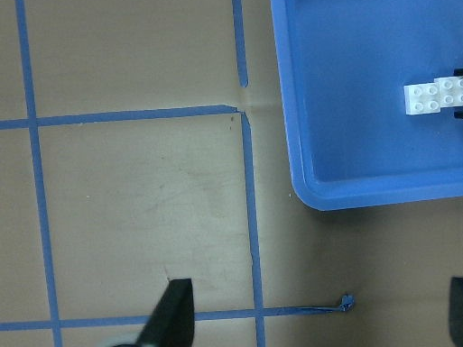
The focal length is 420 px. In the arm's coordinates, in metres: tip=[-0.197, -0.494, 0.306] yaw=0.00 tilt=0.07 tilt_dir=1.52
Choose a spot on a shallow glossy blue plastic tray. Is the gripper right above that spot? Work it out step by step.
Shallow glossy blue plastic tray: at (377, 20)
Spot straight below the gripper: (304, 175)
Error right in the image ≈ 0.084 m
Error up in the image ≈ 0.167 m
Image right, in the arm's axes = (cos(yaw), sin(yaw)) = (cos(0.00), sin(0.00)) = (1.000, 0.000)
Image up, in the arm's axes = (-sin(yaw), cos(yaw)) = (0.000, 1.000)
Move = error right × image right + error up × image up = 0.084 × (1.000, 0.000) + 0.167 × (0.000, 1.000) = (0.084, 0.167) m
Target = tip + move = (-0.197, -0.494) + (0.084, 0.167) = (-0.113, -0.327) m
Length of the move = √(0.084² + 0.167²) = 0.187 m
Lined up (within 0.02 m)? 0.187 ≥ 0.02, so no
